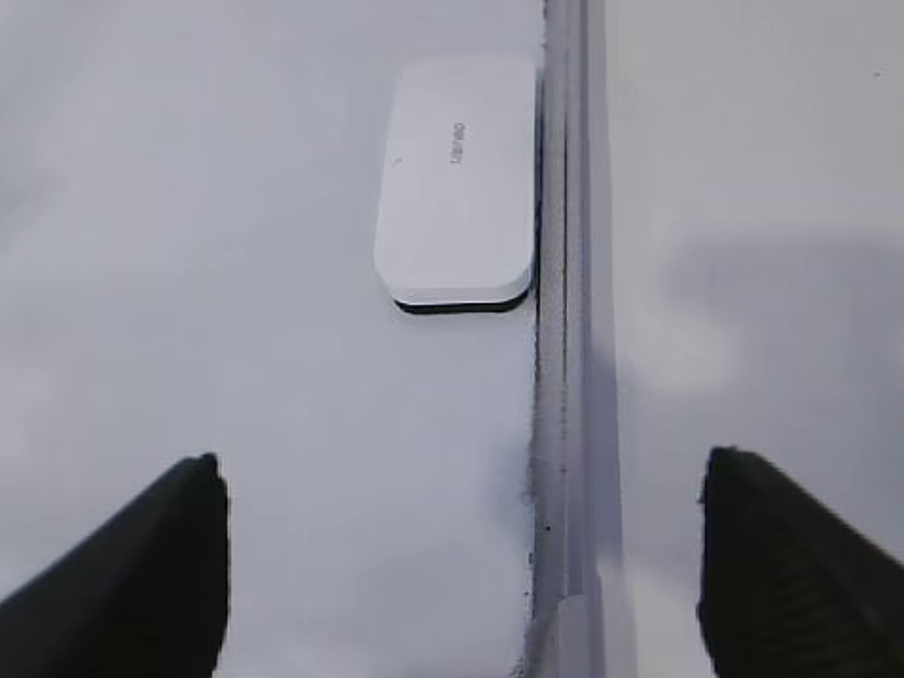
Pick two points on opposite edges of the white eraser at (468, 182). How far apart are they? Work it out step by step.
Real span ≈ 6.5 cm
Edges: (384, 181), (536, 183)
Span in pixels = √((536 - 384)² + (183 - 181)²) = 152 px
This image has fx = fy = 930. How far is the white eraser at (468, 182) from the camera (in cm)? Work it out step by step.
Distance from the camera = focal length · real span / span in pixels = 930 · 6.5 / 152 = 39.8 cm
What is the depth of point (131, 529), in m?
0.09
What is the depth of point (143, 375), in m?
0.37
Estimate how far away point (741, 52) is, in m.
0.44
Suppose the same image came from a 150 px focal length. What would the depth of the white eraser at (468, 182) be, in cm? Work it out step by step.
Distance from the camera = focal length · real span / span in pixels = 150 · 6.5 / 152 = 6.4 cm
